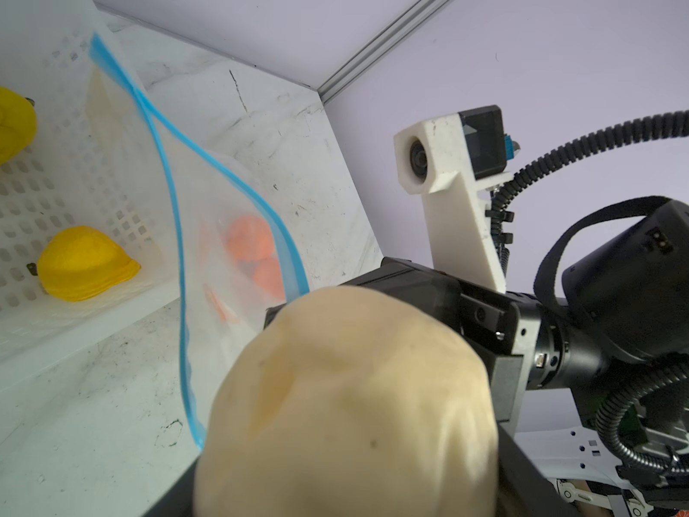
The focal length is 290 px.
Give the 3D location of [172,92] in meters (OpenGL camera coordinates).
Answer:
(-0.230, 0.209, -0.404)

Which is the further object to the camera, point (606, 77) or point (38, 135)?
point (606, 77)

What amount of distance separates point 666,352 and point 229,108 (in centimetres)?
55.3

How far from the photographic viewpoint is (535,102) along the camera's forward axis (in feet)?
1.86

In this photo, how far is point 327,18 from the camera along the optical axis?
21.90 inches

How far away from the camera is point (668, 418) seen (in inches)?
6.26

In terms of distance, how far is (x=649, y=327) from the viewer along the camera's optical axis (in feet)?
0.42

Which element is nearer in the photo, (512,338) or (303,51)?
(512,338)

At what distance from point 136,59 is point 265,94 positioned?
22.3 centimetres

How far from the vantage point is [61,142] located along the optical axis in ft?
0.91

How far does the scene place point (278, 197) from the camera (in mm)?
504

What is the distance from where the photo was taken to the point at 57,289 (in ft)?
0.76

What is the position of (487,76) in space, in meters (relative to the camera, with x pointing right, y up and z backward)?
(0.308, 0.364, -0.598)

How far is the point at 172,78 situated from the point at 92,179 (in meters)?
0.21

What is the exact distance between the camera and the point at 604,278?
0.462 feet

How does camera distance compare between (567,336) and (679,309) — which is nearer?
(679,309)

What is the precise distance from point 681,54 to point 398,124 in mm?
513

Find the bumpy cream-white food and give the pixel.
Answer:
[349,403]
